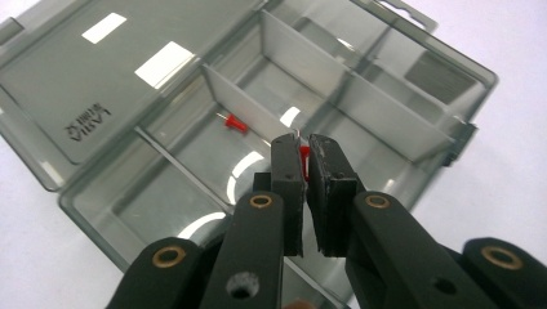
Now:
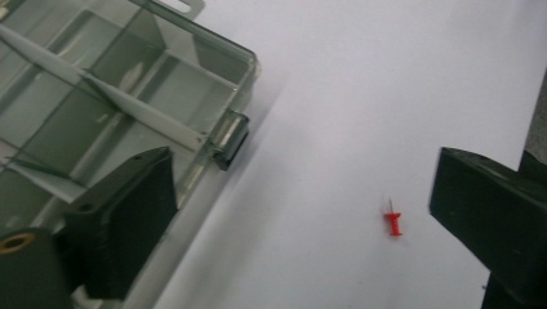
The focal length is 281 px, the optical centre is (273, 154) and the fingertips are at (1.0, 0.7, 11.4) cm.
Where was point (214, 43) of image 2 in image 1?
[448, 59]
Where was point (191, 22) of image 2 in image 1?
[433, 38]
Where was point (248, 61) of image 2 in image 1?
[481, 80]
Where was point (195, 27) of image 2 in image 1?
[434, 43]
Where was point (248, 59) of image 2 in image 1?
[483, 79]
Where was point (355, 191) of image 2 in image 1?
out of view
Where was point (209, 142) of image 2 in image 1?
[452, 145]
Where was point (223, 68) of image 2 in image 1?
[434, 83]
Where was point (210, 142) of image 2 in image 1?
[452, 146]
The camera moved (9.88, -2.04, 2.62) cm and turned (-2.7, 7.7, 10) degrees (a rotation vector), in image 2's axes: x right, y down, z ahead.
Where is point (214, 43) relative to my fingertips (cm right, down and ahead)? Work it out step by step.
Same point in image 1: (448, 59)
Lens distortion: small
With the camera's turn undone = (448, 59) rotated by (2.7, -7.7, -10) degrees = (383, 26)
Shift in x = 383 - 214 = 169 px
Pixels from centre = 383 - 273 = 110 px
Depth = (focal length * move right - pixels from centre * move ahead) / shift = (281 * 9.88 - 110 * 2.62) / 169 = (2776.28 - 288.2) / 169 = 2488.08 / 169 = 14.7 cm
Right of the camera = (x - centre x) * depth / focal length = (214 - 273) * 14.7 / 281 = -3.1 cm
Down from the camera = (y - centre y) * depth / focal length = (43 - 154) * 14.7 / 281 = -5.8 cm
Offset = (right, down, depth) - fingertips = (-3.1, -5.8, 14.7) - (1.0, 0.7, 11.4) = (-4.1, -6.5, 3.3) cm
Between the fingers? no
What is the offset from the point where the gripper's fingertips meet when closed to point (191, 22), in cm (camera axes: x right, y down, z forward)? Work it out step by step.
Same point in image 1: (433, 38)
Lens distortion: small
With the camera's turn undone = (433, 38) rotated by (2.7, -7.7, -10) degrees = (367, 8)
Shift in x = 367 - 191 = 176 px
Pixels from centre = 367 - 273 = 94 px
Depth = (focal length * move right - pixels from centre * move ahead) / shift = (281 * 9.88 - 94 * 2.62) / 176 = (2776.28 - 246.28) / 176 = 2530 / 176 = 14.4 cm
Right of the camera = (x - centre x) * depth / focal length = (191 - 273) * 14.4 / 281 = -4.2 cm
Down from the camera = (y - centre y) * depth / focal length = (22 - 154) * 14.4 / 281 = -6.8 cm
Offset = (right, down, depth) - fingertips = (-4.2, -6.8, 14.4) - (1.0, 0.7, 11.4) = (-5.2, -7.5, 3.0) cm
Between the fingers? no
